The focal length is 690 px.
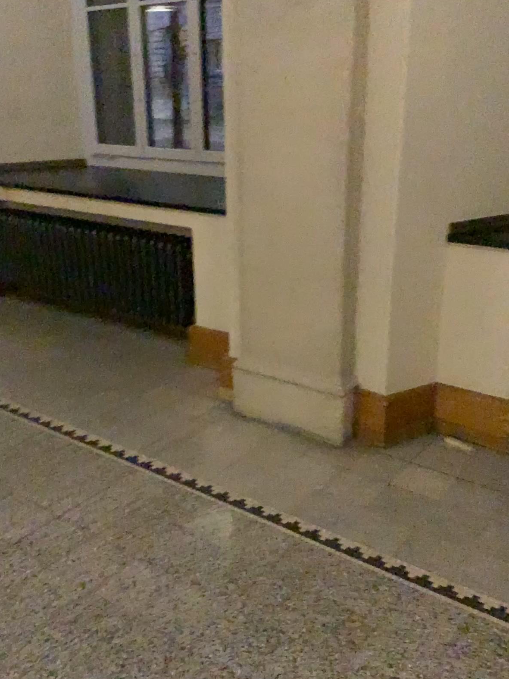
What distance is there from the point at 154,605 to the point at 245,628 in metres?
0.29

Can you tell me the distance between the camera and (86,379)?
3.71 metres

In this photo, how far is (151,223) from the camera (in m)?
3.93

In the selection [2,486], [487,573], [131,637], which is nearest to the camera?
[131,637]

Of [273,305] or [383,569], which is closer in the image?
[383,569]

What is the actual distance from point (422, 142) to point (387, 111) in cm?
20

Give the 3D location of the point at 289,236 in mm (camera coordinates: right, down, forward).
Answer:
(150, -432, 2893)

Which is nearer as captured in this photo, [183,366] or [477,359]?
[477,359]

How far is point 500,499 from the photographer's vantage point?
2616mm

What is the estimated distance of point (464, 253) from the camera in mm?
2836

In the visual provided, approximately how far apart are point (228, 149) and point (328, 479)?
4.93 feet

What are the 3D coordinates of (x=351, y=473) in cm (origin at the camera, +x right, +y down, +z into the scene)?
(40, 54, 282)

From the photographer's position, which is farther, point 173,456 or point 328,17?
point 173,456

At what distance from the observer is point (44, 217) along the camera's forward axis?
450cm

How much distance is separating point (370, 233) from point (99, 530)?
60.7 inches

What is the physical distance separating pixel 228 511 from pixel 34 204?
9.25 feet

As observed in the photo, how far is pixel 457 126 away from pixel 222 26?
1.11 meters

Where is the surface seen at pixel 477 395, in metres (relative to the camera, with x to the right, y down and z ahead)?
(0.98, 0.25, 3.03)

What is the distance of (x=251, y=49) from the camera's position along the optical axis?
2.82 m

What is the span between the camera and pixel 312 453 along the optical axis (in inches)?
117

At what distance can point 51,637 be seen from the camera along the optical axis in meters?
1.98

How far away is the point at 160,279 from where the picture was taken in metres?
4.08

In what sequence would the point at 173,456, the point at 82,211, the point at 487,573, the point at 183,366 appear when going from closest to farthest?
the point at 487,573 < the point at 173,456 < the point at 183,366 < the point at 82,211
